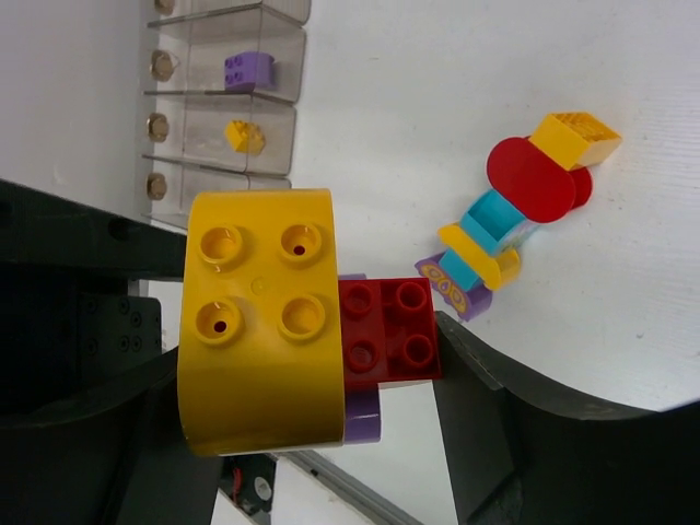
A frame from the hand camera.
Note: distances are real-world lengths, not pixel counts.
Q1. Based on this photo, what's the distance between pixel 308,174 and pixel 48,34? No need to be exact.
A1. 46 centimeters

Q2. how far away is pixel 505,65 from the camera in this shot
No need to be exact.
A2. 33 centimeters

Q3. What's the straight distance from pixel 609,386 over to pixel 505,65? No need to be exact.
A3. 25 centimeters

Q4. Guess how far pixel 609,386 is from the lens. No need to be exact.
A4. 30 centimeters

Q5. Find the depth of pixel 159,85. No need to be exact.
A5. 56 centimeters

